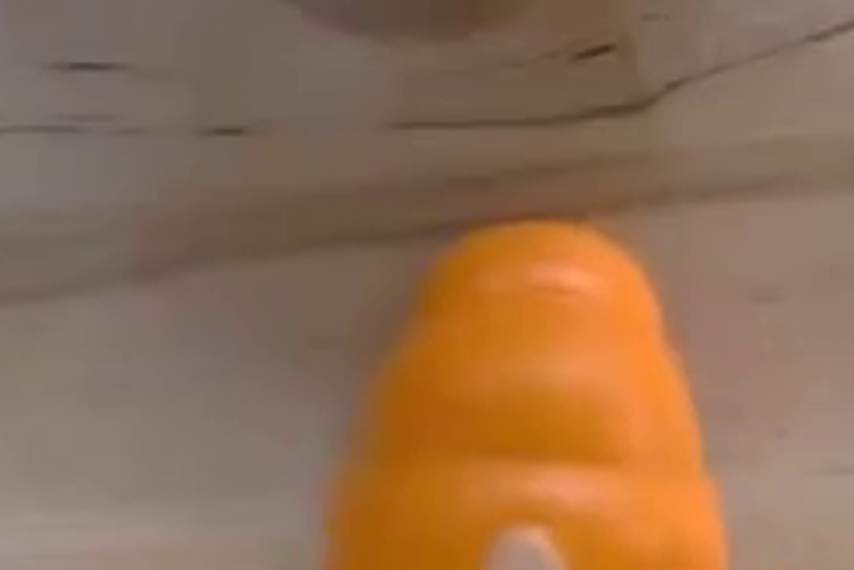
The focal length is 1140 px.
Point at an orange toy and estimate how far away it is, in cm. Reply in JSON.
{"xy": [526, 529], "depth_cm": 10.4}
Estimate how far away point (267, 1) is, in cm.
11.7
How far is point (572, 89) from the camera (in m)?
0.118
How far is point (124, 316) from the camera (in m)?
0.132
